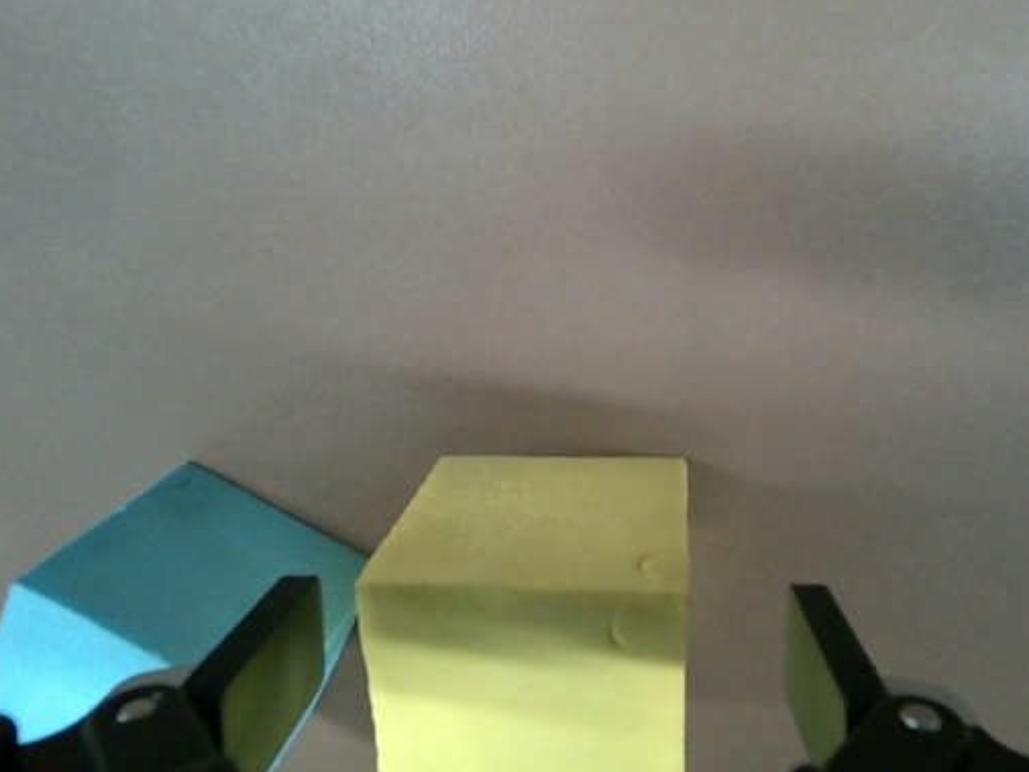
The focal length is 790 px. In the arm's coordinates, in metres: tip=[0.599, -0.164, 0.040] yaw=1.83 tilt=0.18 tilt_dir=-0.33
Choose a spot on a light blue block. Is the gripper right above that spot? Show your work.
Light blue block: pixel (139, 597)
Spot straight below the gripper: (555, 625)
Error right in the picture ≈ -0.093 m
Error up in the picture ≈ 0.002 m
Picture right, in the arm's axes = (cos(yaw), sin(yaw)) = (cos(1.83), sin(1.83)) = (-0.256, 0.967)
Picture up, in the arm's axes = (-sin(yaw), cos(yaw)) = (-0.967, -0.256)
Move = error right × picture right + error up × picture up = -0.093 × (-0.256, 0.967) + 0.002 × (-0.967, -0.256) = (0.022, -0.090) m
New position = tip + move = (0.599, -0.164) + (0.022, -0.090) = (0.621, -0.254) m
Length of the move = √(0.022² + (-0.090)²) = 0.093 m
Lined up (within 0.02 m)? 0.093 ≥ 0.02, so no
